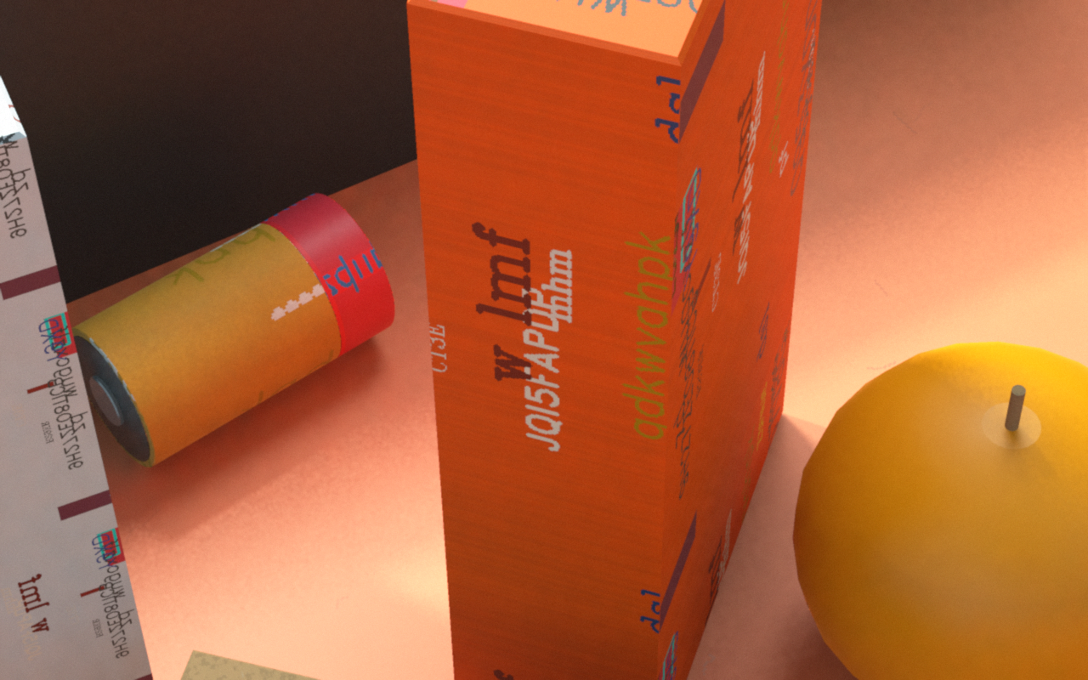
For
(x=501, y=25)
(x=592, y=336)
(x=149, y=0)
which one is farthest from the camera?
(x=149, y=0)

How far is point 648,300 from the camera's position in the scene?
39.9 centimetres

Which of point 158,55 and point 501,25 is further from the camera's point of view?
point 158,55

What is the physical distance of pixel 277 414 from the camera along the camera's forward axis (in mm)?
563

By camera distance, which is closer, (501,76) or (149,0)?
(501,76)

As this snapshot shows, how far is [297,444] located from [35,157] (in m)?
0.081

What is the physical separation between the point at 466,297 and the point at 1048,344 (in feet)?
0.657

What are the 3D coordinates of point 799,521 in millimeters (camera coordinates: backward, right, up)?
(-495, 48, -34)

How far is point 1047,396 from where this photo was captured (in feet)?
1.570

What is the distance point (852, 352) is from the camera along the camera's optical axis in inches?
22.51

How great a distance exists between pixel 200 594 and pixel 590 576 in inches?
4.20

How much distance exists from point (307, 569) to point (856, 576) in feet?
0.397

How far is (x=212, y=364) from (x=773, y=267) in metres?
0.120

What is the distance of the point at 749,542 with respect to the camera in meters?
0.540

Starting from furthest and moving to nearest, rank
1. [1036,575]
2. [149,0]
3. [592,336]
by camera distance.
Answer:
[149,0]
[1036,575]
[592,336]

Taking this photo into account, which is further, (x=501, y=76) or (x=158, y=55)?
(x=158, y=55)

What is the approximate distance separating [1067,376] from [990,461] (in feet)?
0.091

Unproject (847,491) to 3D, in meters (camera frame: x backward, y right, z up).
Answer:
(-0.479, 0.055, -0.028)

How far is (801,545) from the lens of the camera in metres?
0.492

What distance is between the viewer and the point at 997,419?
1.555ft

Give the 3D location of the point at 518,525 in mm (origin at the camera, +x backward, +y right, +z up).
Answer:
(-457, -4, -32)

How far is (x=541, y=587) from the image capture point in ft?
1.539

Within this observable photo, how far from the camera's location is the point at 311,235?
0.551 meters
